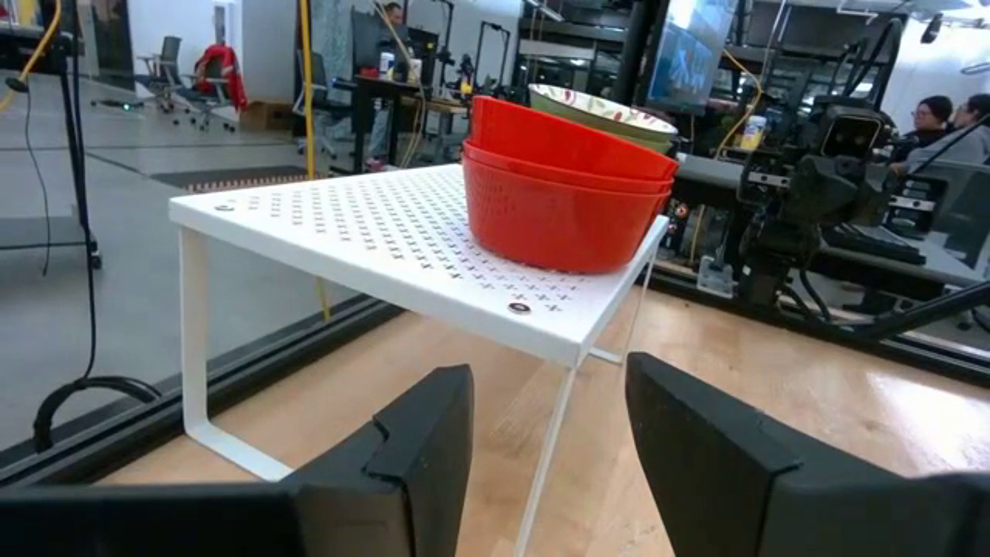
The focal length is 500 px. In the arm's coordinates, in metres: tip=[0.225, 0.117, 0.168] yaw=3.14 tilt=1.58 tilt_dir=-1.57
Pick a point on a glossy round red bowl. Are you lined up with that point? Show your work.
Glossy round red bowl: pixel (520, 167)
Spot straight below the gripper: below the image
Offset right in the image ≈ -0.005 m
Offset up in the image ≈ 0.150 m
Image right, in the arm's axes = (cos(yaw), sin(yaw)) = (cos(3.14), sin(3.14)) = (-1.000, 0.002)
Image up, in the arm's axes = (-sin(yaw), cos(yaw)) = (-0.002, -1.000)
Move = offset right × image right + offset up × image up = -0.005 × (-1.000, 0.002) + 0.150 × (-0.002, -1.000) = (0.005, -0.150) m
Goal = tip + move = (0.225, 0.117) + (0.005, -0.150) = (0.230, -0.033) m
Length of the move = √(0.005² + (-0.150)²) = 0.150 m
Lined up (within 0.02 m)? 0.150 ≥ 0.02, so no
